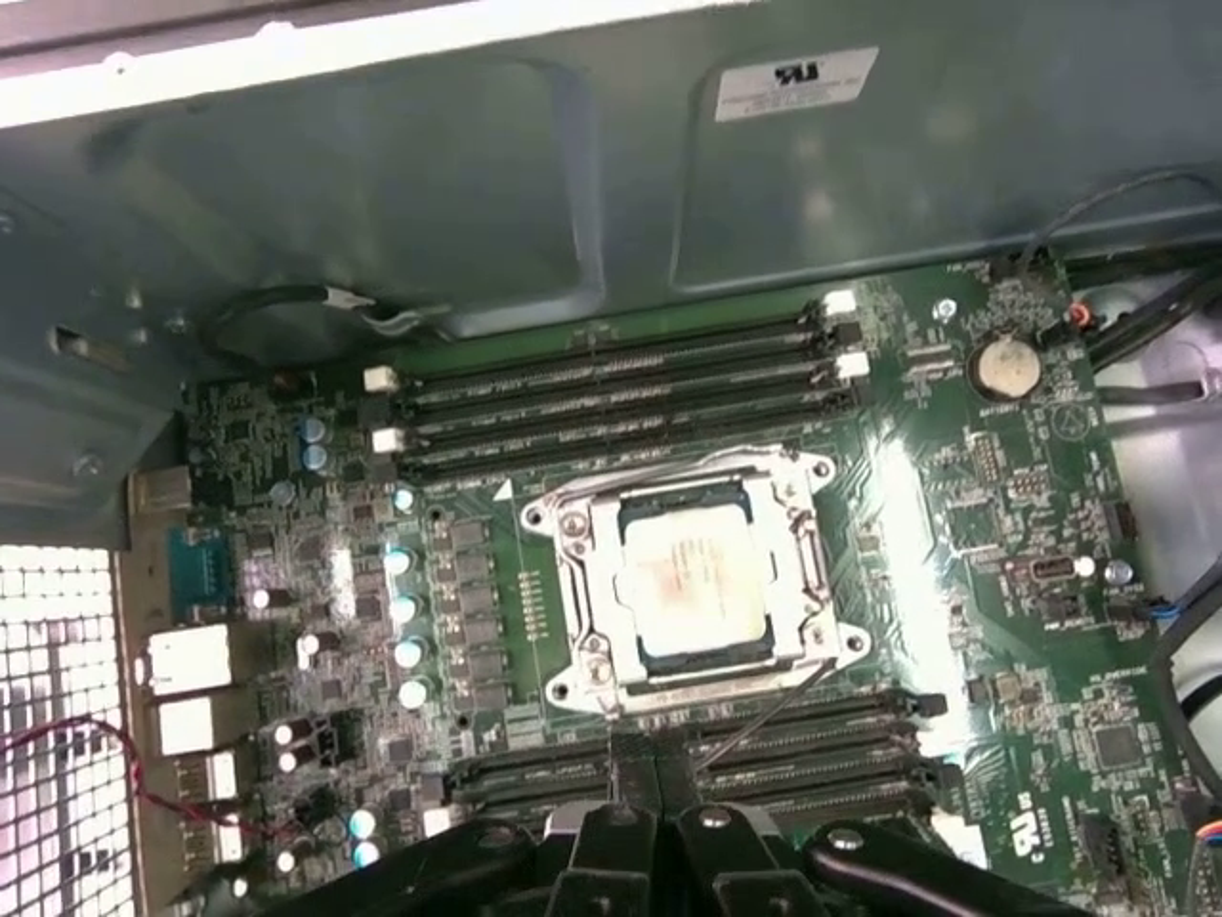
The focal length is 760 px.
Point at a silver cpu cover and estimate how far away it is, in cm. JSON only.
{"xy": [690, 562], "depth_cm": 23.6}
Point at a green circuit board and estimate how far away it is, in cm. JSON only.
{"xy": [978, 535], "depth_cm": 24.3}
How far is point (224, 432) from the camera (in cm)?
25.3
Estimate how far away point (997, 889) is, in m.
0.092
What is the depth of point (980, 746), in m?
0.234
